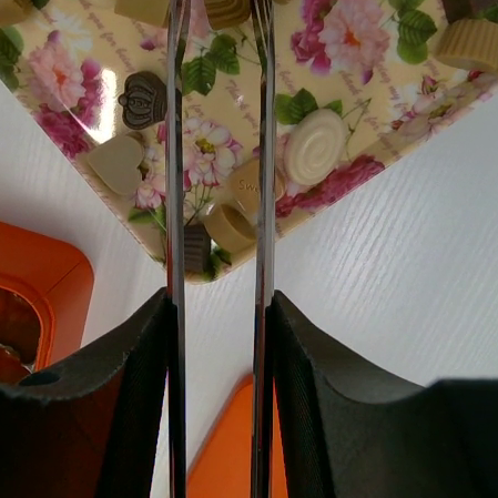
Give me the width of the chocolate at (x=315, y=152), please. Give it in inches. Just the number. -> 1.0
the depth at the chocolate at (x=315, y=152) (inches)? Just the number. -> 8.1
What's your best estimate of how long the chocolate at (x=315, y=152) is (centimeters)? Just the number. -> 3.8
